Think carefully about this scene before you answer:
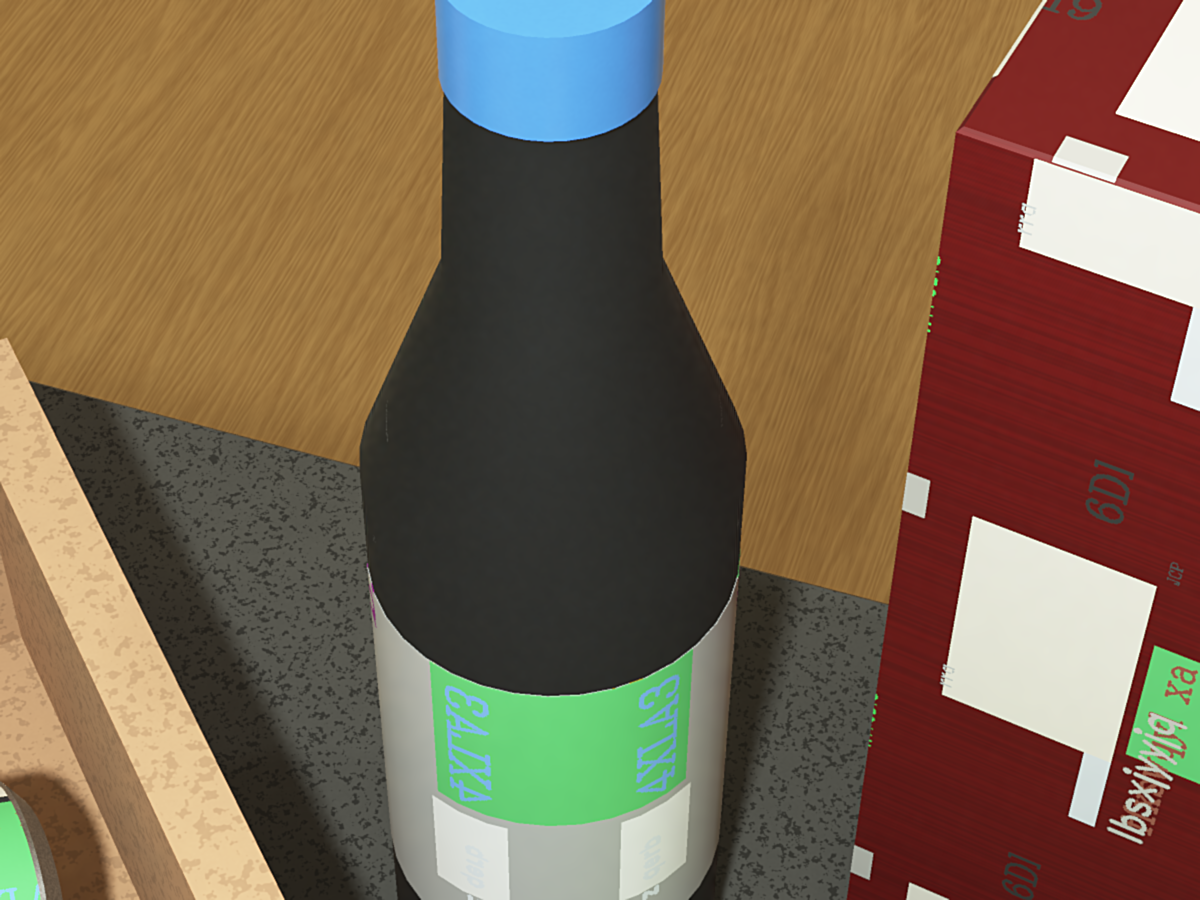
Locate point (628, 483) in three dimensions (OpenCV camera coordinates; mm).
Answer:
(4, 5, 380)

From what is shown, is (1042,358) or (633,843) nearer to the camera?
(1042,358)

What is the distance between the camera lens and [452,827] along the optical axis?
0.439 metres

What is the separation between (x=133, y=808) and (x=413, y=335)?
0.125 m

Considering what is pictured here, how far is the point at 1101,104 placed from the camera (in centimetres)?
37.1

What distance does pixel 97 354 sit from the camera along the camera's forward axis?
191.1cm

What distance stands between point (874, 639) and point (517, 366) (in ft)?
0.681

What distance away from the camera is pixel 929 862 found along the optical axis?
491 millimetres

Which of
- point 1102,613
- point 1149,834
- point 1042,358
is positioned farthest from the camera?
point 1149,834

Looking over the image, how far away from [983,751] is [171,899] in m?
0.144

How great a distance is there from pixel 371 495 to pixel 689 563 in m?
0.049

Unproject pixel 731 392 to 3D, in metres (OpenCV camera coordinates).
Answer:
(0.095, -0.041, 1.890)

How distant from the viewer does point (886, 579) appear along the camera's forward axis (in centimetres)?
177.4

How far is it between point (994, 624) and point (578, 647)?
80mm

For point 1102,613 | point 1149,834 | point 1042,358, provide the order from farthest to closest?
point 1149,834, point 1102,613, point 1042,358

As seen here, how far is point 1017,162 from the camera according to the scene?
366mm

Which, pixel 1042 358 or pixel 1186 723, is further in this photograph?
pixel 1186 723

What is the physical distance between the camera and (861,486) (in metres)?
1.831

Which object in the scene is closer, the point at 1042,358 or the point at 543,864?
the point at 1042,358

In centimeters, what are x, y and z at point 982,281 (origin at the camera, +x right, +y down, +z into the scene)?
(5.6, -2.5, 38.5)

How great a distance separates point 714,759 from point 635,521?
0.076m

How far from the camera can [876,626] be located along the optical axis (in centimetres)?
56.0

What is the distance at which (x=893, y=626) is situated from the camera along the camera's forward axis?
44.9 cm
